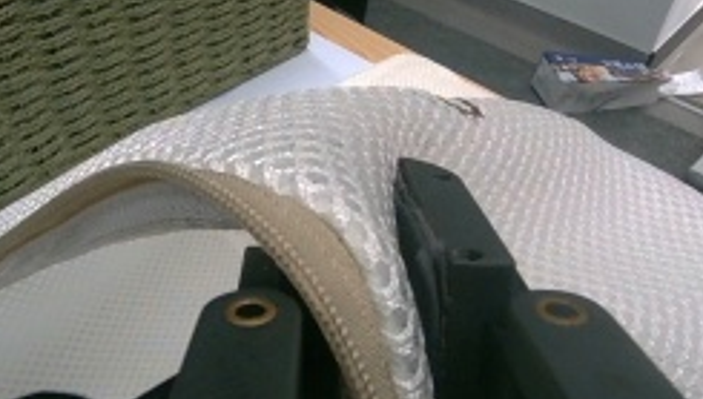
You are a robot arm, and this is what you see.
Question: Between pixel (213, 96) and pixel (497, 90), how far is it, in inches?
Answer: Around 47.7 in.

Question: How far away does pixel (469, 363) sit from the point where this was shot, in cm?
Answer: Around 8.0 cm.

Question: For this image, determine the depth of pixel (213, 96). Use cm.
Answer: Around 41.3 cm.

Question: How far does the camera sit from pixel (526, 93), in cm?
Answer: Around 152.5 cm.

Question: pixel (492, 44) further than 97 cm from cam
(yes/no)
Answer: Yes.

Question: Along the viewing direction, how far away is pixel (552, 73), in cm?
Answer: Around 147.0 cm.

